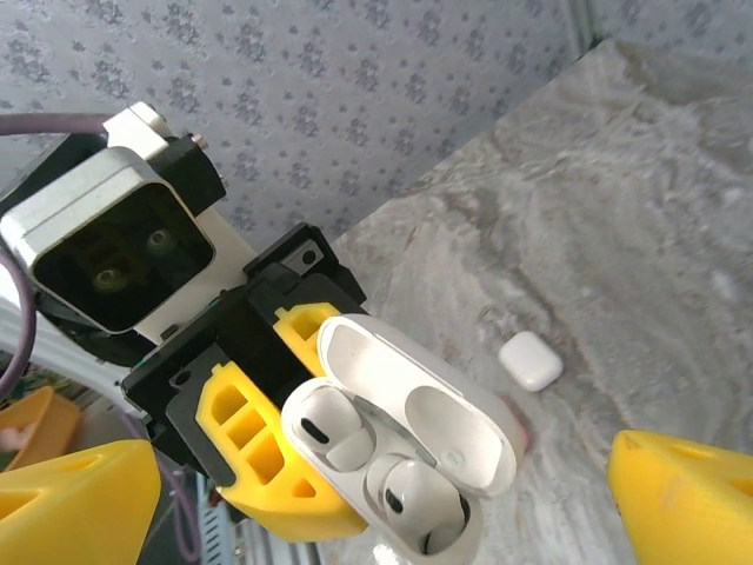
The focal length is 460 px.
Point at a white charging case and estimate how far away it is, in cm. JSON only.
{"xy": [461, 429], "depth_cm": 10.5}
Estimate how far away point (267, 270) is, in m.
0.176
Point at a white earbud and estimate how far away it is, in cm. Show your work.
Pixel: (327, 423)
Opposite edges: (305, 400), (366, 461)
Size in the image = √((366 - 305)² + (461 - 400)²) = 86 px
Real size ≈ 2.3 cm
Distance from the camera = focal length · real size / size in the image = 460 · 2.3 / 86 = 12.3 cm
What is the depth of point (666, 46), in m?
0.652
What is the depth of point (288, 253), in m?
0.190
